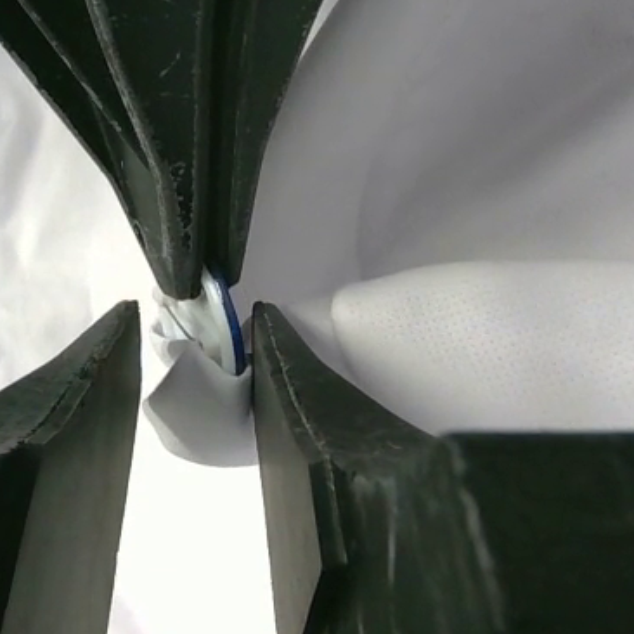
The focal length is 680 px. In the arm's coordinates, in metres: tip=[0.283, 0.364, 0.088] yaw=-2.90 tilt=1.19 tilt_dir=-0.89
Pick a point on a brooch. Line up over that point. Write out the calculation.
Brooch: at (229, 317)
Where the gripper would land: (199, 316)
Offset right in the image ≈ 0.013 m
Offset up in the image ≈ 0.000 m
Image right, in the arm's axes = (cos(yaw), sin(yaw)) = (cos(-2.90), sin(-2.90)) = (-0.971, -0.239)
Image up, in the arm's axes = (-sin(yaw), cos(yaw)) = (0.239, -0.971)
Move = offset right * image right + offset up * image up = 0.013 * (-0.971, -0.239) + 0.000 * (0.239, -0.971) = (-0.013, -0.003) m
Target = tip + move = (0.283, 0.364) + (-0.013, -0.003) = (0.270, 0.361) m
Length of the move = sqrt((-0.013)^2 + (-0.003)^2) = 0.013 m
Lined up already (within 0.02 m)? 0.013 < 0.02, so yes
